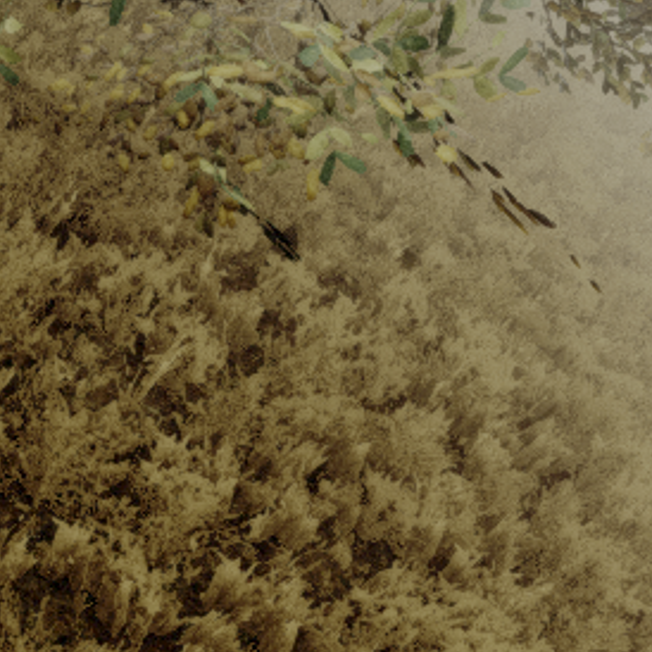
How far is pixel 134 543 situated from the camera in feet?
11.4

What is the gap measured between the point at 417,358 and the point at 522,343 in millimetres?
1124

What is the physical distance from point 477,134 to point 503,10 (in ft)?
25.3

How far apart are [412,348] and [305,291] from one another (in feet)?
2.89

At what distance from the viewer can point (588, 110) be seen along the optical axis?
14.0 m

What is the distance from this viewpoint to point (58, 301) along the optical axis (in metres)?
4.46

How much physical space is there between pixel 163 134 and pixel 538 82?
37.6 feet

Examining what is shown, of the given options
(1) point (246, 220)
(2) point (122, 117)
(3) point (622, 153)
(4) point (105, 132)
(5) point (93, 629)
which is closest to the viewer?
(5) point (93, 629)

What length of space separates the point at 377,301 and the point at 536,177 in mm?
5527

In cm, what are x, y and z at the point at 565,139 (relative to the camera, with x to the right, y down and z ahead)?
(364, -287, 1224)

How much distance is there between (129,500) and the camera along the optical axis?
12.0 feet

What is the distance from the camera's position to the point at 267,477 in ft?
13.7

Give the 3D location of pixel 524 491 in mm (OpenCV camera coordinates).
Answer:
(1433, 1222, 5700)

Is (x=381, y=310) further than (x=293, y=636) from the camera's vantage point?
Yes

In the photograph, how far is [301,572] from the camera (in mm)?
3701

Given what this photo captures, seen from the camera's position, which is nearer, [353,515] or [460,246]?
[353,515]

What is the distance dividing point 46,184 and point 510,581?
11.9ft

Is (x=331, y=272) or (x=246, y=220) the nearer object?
(x=246, y=220)

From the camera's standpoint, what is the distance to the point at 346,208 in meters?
6.91

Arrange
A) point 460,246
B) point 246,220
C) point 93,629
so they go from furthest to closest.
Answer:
1. point 460,246
2. point 246,220
3. point 93,629

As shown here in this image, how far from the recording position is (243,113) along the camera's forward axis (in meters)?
7.17

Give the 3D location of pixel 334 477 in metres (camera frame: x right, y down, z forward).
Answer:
(0.03, 0.94, 4.69)

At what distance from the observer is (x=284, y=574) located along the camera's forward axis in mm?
3941
